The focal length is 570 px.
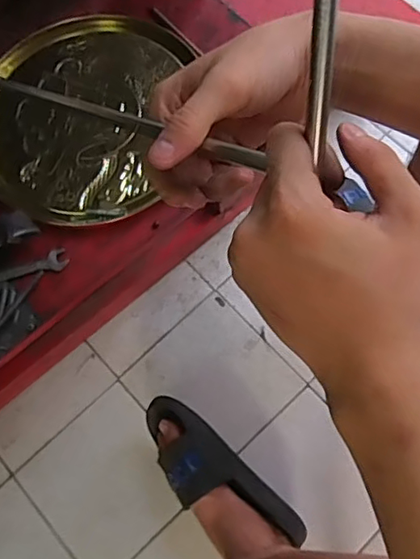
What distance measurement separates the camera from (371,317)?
0.788 ft

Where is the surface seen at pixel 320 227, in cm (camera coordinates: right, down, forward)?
(4.5, -2.2, 23.2)

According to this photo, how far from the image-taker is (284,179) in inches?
9.38

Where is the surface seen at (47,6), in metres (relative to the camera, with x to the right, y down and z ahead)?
(-0.195, -0.328, 0.662)

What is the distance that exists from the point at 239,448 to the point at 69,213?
0.424 m

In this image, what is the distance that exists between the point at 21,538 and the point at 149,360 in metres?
0.298

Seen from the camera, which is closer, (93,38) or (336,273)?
(336,273)

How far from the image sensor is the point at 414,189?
24.6 centimetres

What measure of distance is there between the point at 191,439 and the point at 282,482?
0.141m

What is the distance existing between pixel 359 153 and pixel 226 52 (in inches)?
3.65

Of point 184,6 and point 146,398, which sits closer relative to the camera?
point 184,6

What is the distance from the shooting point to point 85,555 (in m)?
0.794

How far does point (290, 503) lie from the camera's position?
0.753 m

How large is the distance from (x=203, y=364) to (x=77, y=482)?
0.803 feet

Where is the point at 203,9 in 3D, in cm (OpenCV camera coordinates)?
(-0.7, -32.1, 65.7)

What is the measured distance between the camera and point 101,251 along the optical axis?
563 millimetres

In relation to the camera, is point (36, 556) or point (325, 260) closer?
point (325, 260)

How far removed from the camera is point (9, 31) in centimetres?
65.1

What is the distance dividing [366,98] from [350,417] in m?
0.183

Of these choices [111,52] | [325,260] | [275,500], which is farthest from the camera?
[275,500]

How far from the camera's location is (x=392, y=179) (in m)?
0.251

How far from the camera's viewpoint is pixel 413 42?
0.308 metres

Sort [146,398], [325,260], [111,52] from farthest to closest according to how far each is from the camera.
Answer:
[146,398] > [111,52] > [325,260]
